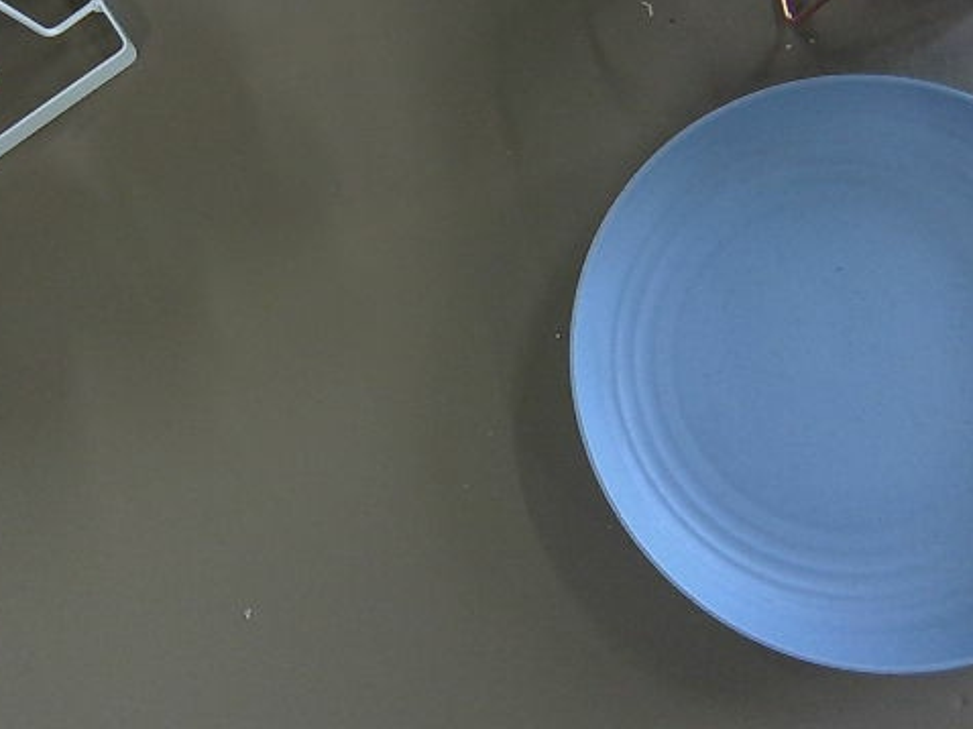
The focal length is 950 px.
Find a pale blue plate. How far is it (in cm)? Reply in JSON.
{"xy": [792, 316], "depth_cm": 39.1}
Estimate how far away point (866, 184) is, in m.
0.394
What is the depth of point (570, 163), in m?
0.409
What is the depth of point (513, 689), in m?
0.383
